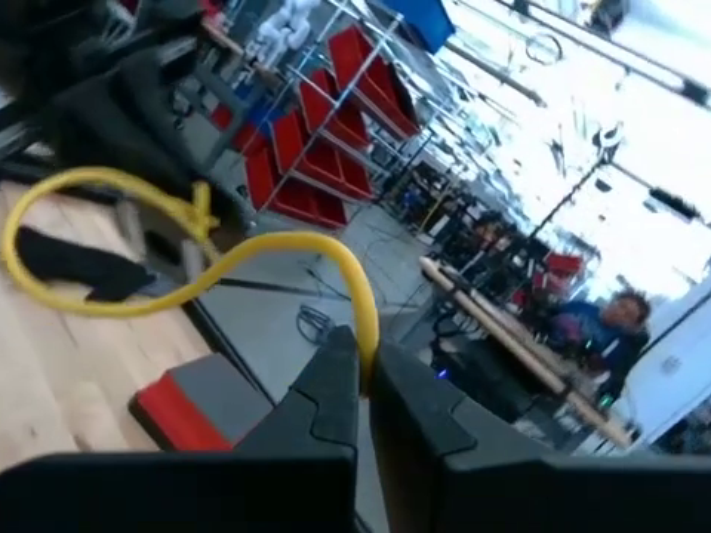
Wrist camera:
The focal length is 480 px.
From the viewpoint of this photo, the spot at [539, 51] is 13.1ft away.
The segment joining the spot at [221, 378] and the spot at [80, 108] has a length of 1.1ft.
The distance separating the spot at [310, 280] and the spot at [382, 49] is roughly 5.4ft.
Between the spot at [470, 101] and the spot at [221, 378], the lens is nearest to the spot at [221, 378].
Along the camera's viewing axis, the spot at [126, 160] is 0.8ft out.
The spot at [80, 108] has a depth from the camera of 0.7ft.
